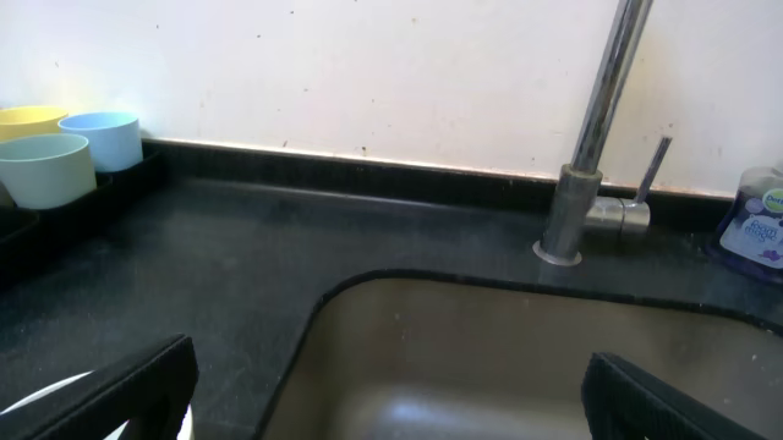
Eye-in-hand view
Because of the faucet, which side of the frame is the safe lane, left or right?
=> Left.
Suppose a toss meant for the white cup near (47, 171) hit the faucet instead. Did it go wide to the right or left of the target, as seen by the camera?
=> Right.
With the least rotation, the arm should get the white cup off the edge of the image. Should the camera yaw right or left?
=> Right.
